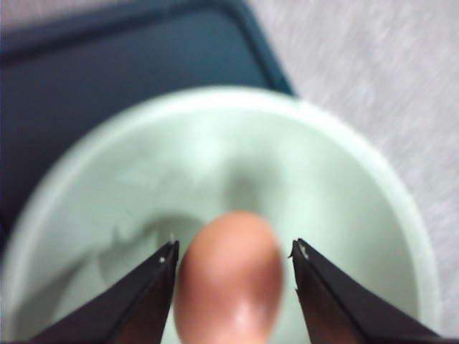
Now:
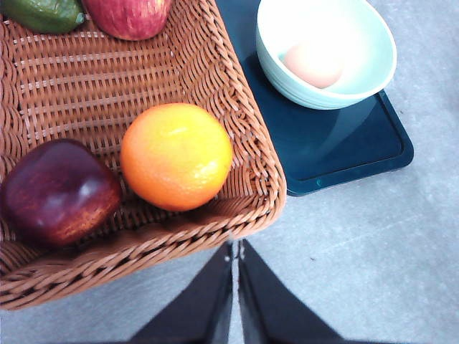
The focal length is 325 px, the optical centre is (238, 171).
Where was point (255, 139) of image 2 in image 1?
out of view
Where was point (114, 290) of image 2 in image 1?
out of view
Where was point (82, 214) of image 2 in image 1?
out of view
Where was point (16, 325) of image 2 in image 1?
out of view
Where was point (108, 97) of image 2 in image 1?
out of view
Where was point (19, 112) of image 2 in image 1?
out of view
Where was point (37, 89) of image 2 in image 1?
out of view
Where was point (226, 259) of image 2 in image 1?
on the gripper
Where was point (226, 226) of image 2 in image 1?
out of view
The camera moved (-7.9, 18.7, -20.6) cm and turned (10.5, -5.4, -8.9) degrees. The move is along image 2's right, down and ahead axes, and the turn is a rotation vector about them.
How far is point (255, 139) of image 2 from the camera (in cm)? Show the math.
Same point in image 1: out of view, so can't triangulate
Depth by eye ≈ 23.9 cm
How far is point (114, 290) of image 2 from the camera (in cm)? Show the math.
Same point in image 1: out of view, so can't triangulate
Depth by eye ≈ 23.3 cm
